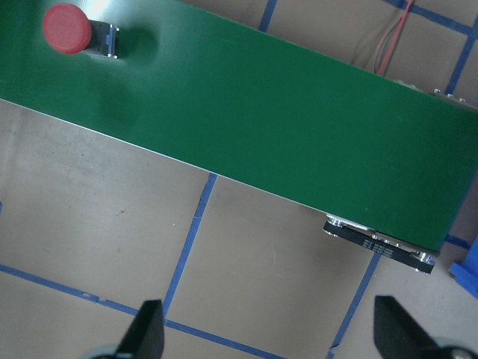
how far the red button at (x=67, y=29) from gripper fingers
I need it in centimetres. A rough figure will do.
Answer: That's about 27 cm.
